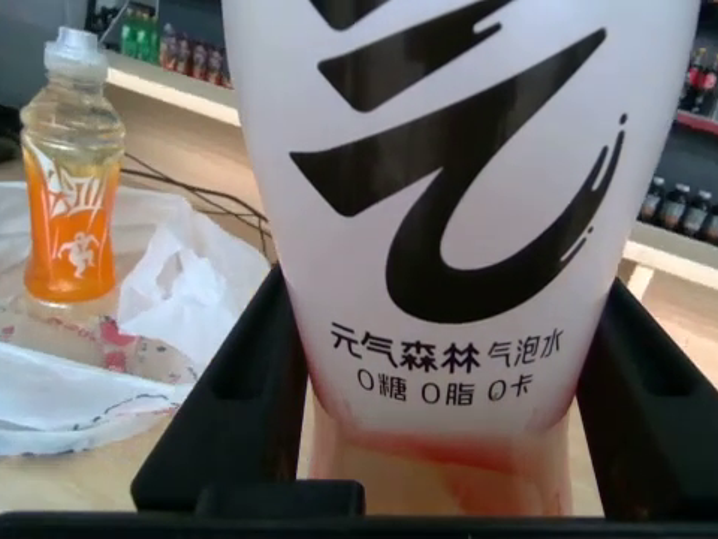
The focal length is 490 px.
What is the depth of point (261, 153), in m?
0.070
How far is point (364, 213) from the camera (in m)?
0.065
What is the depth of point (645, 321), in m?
0.090
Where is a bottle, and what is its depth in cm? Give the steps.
Pixel: (71, 136)
Edges: (72, 29), (72, 303)
Size in the image = 303 - 29 = 274 px
Real size ≈ 21.7 cm
Depth = focal length · real size / size in the image = 490 · 21.7 / 274 = 38.8 cm
